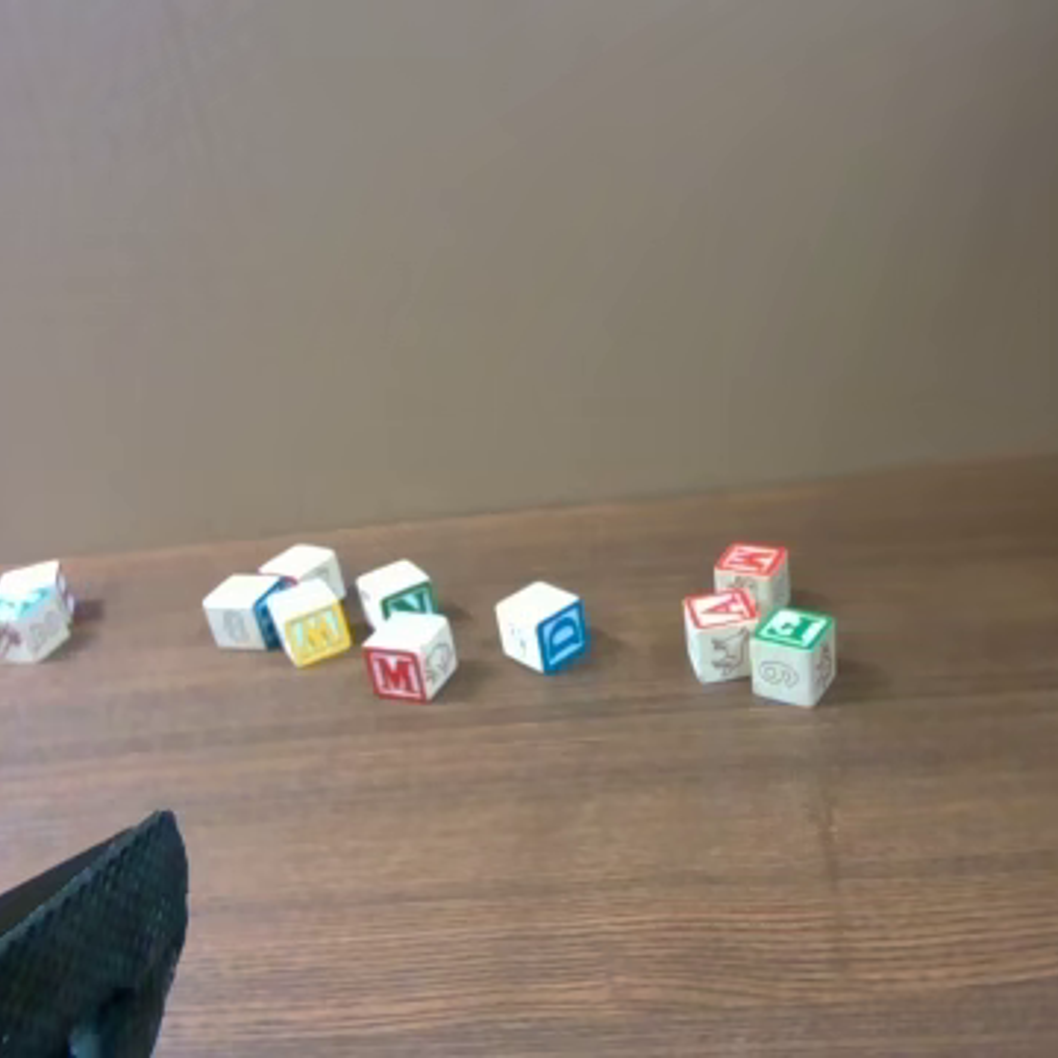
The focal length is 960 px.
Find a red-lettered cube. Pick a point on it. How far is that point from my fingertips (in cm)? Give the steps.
Where the fingertips would meet: at (644, 877), depth ≈ 9.5 cm
Red-lettered cube: at (409, 656), depth ≈ 44.2 cm
Forward = object depth − fingertip depth = 44.2 − 9.5 = 34.7 cm
Right of the fingertips ≈ -10.9 cm
Down from the fingertips ≈ 2.5 cm
Total distance = √(forward² + right² + down²) = √(34.7² + (-10.9)² + 2.5²) = 36.5 cm
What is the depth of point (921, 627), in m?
0.468
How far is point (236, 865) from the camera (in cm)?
36.6
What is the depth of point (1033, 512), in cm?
56.8
